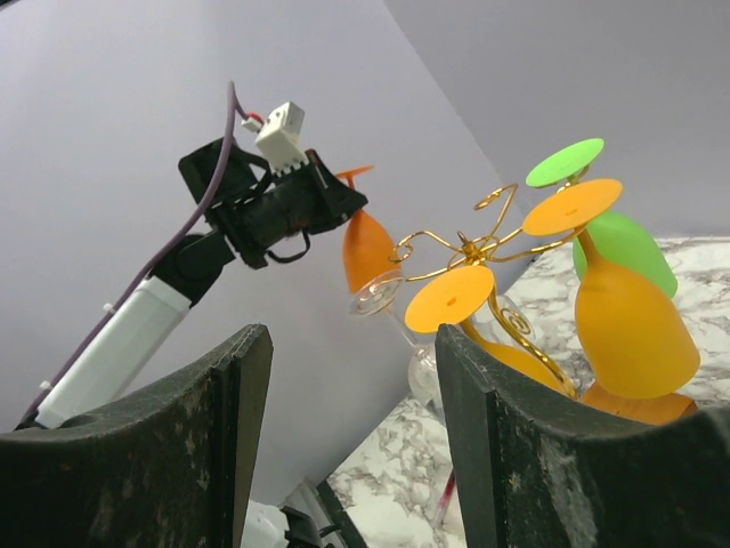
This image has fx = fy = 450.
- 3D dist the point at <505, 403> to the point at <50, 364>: 81.0 centimetres
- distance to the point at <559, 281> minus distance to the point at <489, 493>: 80.0 centimetres
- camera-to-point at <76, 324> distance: 70.0 centimetres
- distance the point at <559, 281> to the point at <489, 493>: 87.6 centimetres
